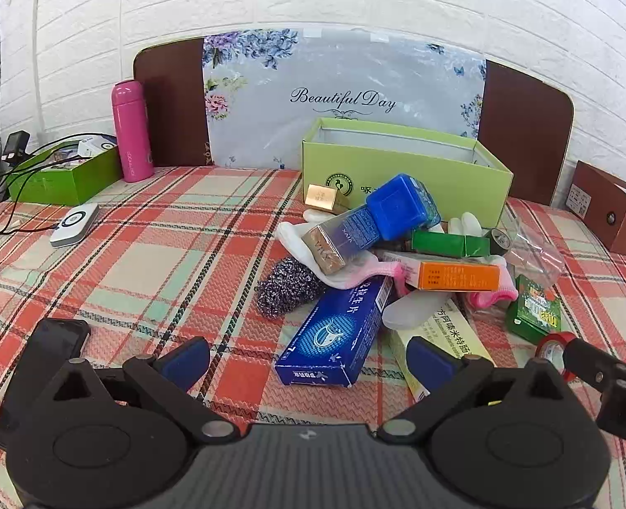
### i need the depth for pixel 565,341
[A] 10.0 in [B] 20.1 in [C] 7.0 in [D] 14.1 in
[C] 7.0 in

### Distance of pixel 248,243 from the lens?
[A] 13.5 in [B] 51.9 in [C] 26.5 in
[A] 13.5 in

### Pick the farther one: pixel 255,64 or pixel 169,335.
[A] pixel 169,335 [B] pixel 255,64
[B] pixel 255,64

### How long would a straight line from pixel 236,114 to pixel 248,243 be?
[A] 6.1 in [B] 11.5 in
[B] 11.5 in

